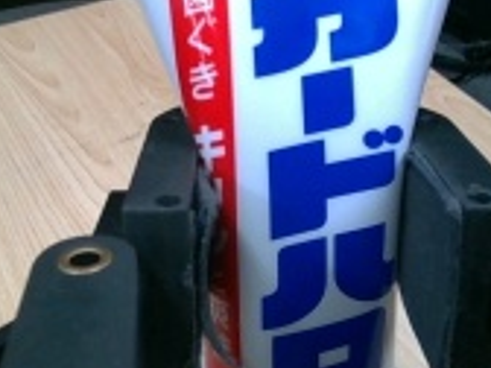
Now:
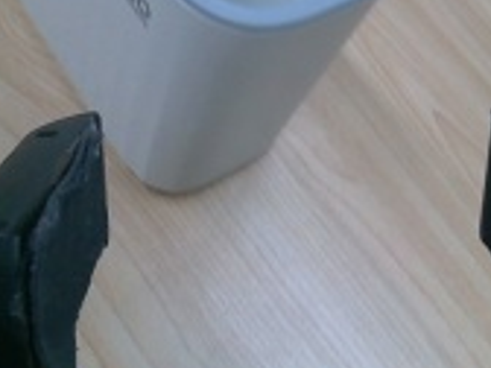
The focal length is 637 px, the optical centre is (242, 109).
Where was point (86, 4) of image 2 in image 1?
out of view
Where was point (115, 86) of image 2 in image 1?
out of view
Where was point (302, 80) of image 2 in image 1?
out of view
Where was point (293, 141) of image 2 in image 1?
out of view
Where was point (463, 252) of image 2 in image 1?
out of view
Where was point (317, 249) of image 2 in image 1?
out of view
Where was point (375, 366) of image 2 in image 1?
out of view
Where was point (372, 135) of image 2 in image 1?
out of view
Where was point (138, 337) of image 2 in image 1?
out of view
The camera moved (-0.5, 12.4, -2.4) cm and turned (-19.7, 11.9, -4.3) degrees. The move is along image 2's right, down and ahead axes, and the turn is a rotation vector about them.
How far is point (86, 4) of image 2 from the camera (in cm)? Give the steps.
Same point in image 1: out of view, so can't triangulate
Depth ≈ 20.1 cm
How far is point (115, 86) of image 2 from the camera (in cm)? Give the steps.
Same point in image 1: out of view, so can't triangulate
Depth ≈ 21.3 cm
